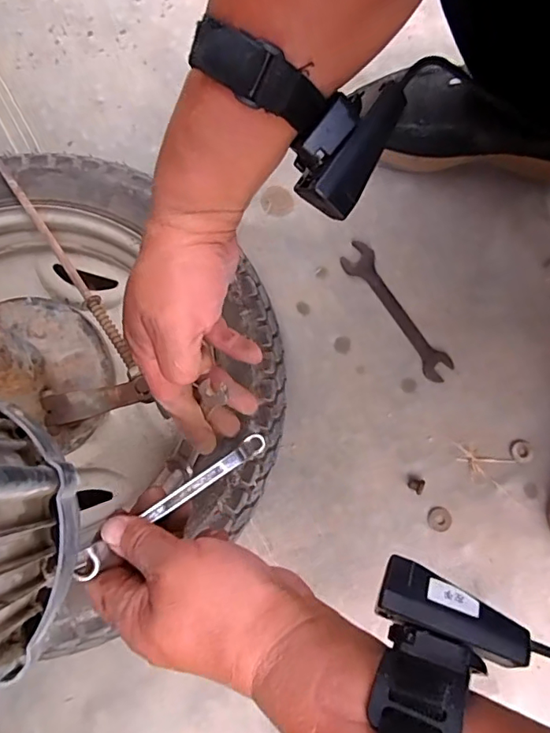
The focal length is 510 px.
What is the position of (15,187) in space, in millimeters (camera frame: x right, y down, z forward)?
(-234, -161, 451)

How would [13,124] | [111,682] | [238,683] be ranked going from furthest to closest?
1. [13,124]
2. [111,682]
3. [238,683]

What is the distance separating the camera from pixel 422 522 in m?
0.49

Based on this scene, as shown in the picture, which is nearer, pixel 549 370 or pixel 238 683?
pixel 238 683

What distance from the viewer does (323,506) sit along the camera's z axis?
0.49m

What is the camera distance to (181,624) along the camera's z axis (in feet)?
0.79

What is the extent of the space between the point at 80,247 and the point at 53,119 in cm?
18.2

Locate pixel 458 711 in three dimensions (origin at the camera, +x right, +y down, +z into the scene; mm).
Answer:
(73, 136, 203)

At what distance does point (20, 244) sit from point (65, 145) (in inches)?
5.79

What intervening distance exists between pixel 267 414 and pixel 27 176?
12.19 inches

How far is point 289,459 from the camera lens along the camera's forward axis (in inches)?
19.84

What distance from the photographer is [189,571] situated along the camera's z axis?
0.25m

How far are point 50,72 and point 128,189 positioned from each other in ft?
0.75

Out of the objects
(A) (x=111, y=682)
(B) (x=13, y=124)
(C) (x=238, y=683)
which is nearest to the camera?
(C) (x=238, y=683)

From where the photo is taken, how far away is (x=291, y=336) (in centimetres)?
51.4

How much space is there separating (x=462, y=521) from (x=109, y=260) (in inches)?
16.66

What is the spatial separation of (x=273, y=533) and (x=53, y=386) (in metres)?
0.24

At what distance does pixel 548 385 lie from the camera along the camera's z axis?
0.51 metres

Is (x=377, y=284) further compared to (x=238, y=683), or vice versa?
(x=377, y=284)

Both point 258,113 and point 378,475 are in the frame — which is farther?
point 378,475

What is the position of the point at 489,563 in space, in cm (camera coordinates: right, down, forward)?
(20.2, 18.6, 48.2)

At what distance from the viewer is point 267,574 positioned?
0.842 ft

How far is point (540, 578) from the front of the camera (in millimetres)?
479
